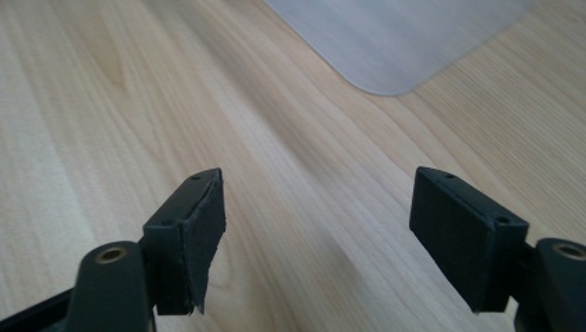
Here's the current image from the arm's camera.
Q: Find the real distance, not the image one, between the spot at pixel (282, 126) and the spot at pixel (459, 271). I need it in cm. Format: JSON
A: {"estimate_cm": 10.5}
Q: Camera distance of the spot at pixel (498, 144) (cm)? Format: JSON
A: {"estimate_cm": 16.4}
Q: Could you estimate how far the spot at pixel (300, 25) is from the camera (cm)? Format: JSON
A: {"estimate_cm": 19.2}
